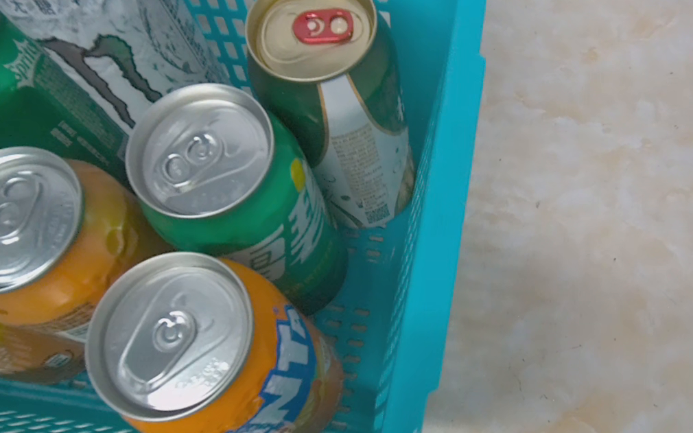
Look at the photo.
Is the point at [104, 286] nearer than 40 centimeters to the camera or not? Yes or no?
yes
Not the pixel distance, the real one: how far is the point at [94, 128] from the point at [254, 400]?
Estimated: 167 millimeters.
